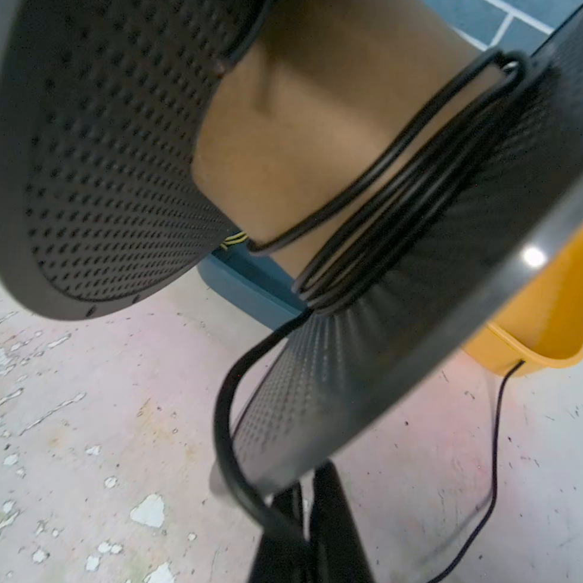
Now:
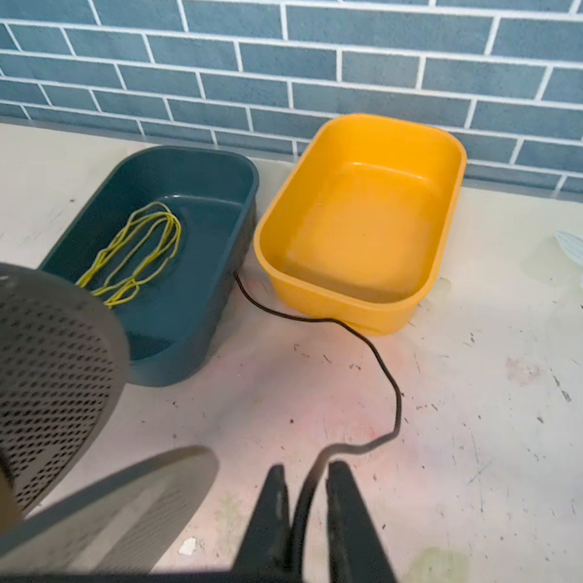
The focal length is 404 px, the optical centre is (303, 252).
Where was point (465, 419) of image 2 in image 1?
[563, 485]
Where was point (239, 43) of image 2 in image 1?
hidden
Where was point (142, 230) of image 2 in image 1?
hidden
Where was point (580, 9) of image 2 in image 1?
out of view
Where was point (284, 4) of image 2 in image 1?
[512, 14]
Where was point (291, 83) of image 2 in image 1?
hidden
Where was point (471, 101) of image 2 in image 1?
out of view
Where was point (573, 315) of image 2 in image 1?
out of view
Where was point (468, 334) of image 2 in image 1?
[574, 406]
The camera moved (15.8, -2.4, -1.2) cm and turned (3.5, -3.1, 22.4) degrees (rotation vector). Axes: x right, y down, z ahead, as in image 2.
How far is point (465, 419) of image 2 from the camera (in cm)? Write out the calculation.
Match in image 1: (563, 485)
Lens distortion: small, but non-square pixels can throw off triangulation
Depth by eye ≈ 32.4 cm
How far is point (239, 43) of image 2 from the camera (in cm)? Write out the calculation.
Match in image 1: hidden, so can't triangulate
Depth by eye ≈ 47.9 cm
